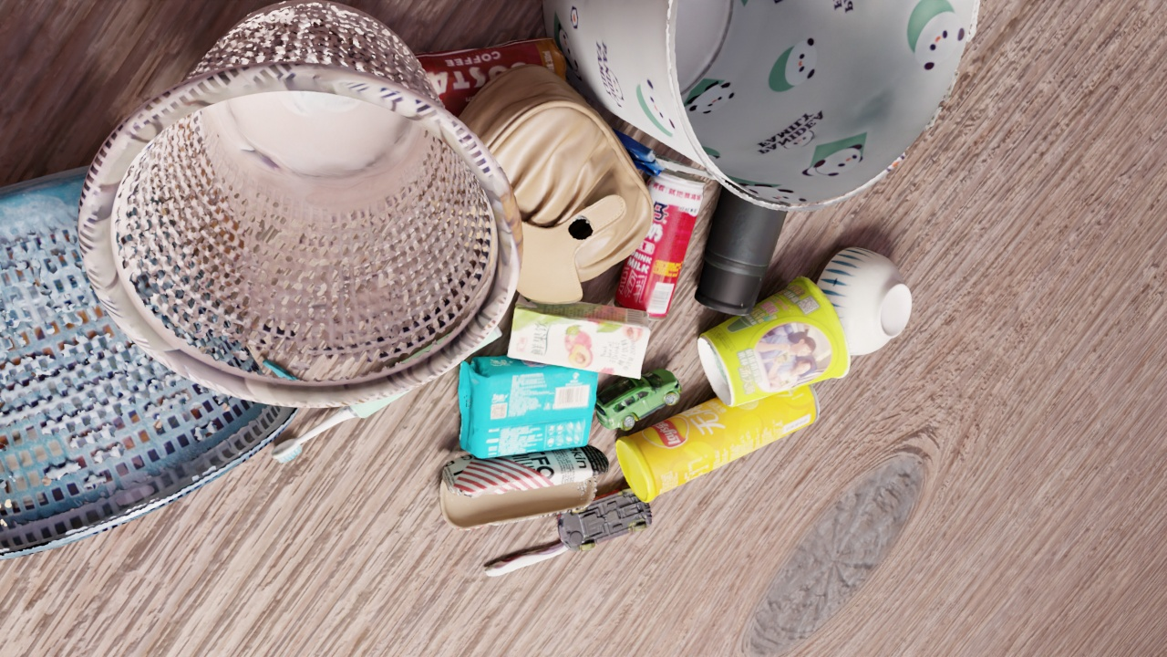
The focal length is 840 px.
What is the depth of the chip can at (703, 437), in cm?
88.4
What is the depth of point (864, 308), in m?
0.855
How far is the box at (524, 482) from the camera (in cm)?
81.1
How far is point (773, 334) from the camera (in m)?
0.794
